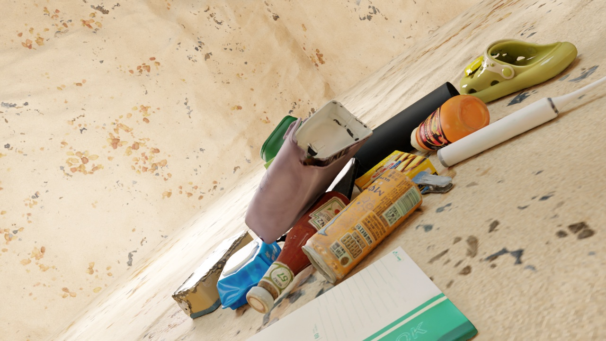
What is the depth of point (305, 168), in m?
0.609
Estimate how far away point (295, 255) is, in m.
0.552
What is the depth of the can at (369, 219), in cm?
50.7
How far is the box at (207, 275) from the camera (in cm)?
78.6
